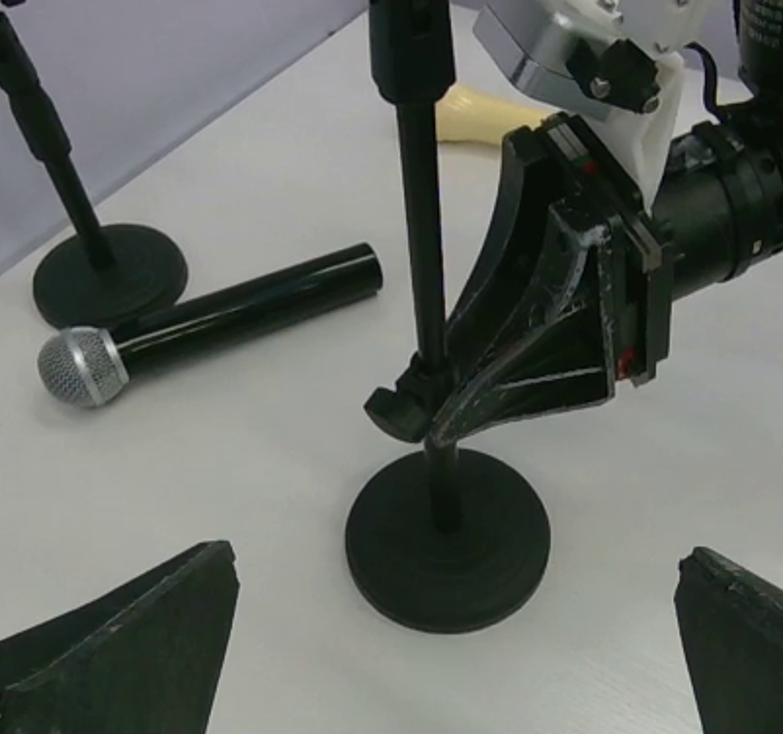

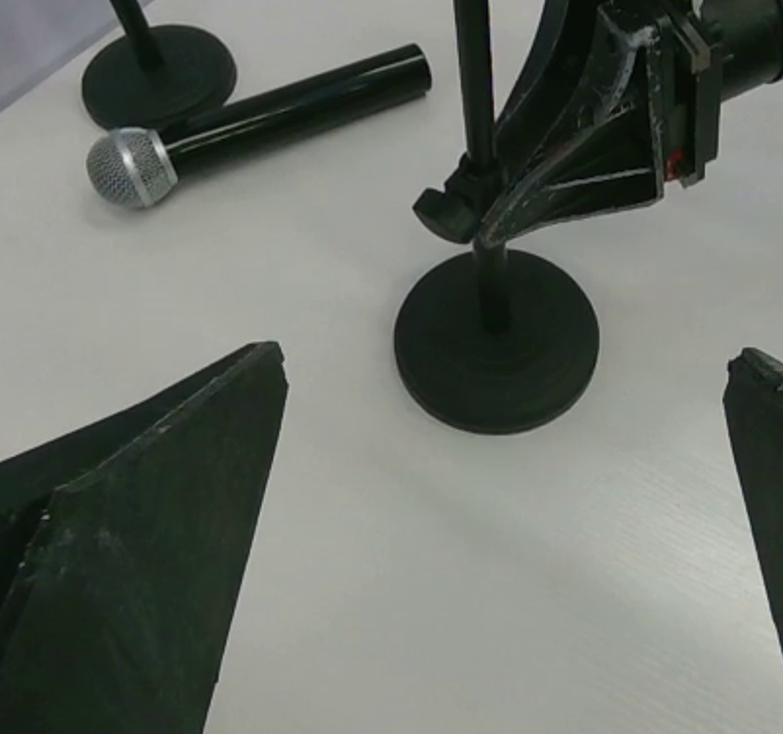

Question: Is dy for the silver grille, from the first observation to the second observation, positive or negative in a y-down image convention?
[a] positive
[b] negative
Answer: [b] negative

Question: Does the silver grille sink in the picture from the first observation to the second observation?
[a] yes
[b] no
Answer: [b] no

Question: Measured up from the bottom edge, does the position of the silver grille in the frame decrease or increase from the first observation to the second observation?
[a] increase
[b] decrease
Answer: [a] increase

